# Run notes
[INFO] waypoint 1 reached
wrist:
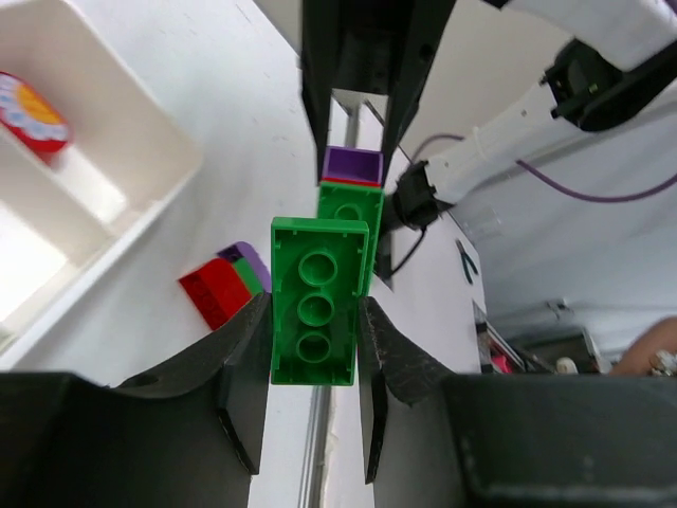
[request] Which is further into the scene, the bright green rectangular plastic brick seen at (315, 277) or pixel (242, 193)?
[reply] Pixel (242, 193)
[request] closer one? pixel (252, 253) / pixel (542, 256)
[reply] Pixel (252, 253)
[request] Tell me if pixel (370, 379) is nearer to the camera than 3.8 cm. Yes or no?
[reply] No
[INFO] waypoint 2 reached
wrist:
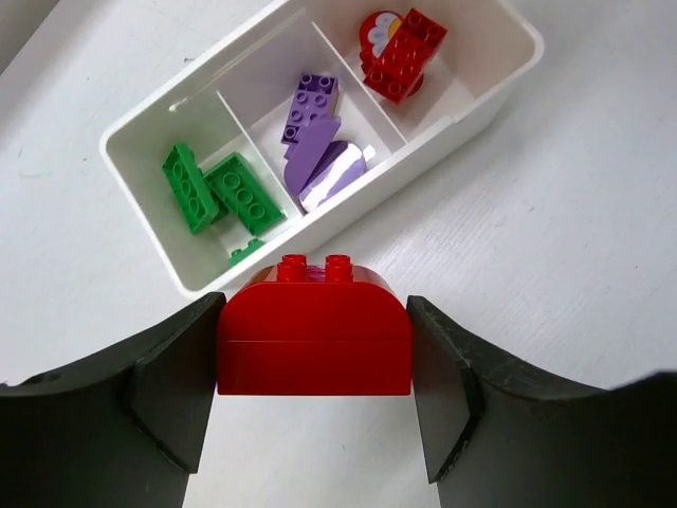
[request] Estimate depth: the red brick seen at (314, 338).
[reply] 13.3 cm
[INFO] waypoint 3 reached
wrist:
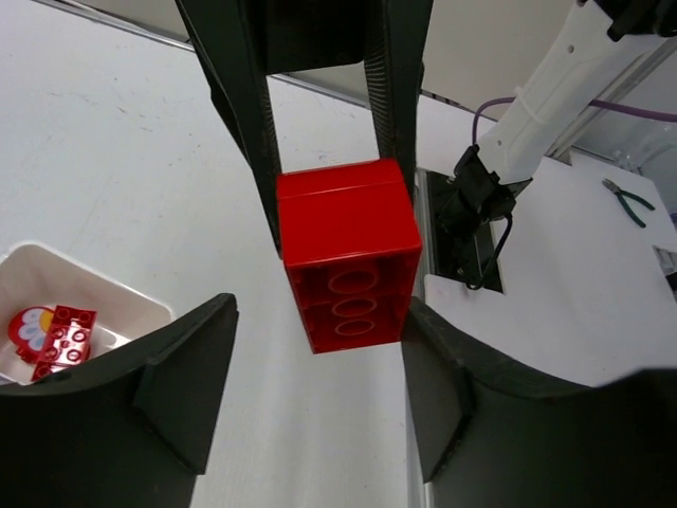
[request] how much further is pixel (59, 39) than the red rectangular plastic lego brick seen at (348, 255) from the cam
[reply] 48.6 cm
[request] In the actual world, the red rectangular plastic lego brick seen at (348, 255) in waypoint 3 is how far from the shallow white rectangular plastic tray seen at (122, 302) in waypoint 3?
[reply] 32.7 cm
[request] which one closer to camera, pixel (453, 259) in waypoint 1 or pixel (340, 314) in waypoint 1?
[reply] Pixel (340, 314) in waypoint 1
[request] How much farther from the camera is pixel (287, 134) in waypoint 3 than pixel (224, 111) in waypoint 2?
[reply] 29.6 cm
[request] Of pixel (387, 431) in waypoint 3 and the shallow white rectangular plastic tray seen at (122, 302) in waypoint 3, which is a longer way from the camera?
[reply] Pixel (387, 431) in waypoint 3
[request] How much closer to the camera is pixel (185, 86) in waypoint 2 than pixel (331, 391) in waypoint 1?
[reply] 20.8 cm
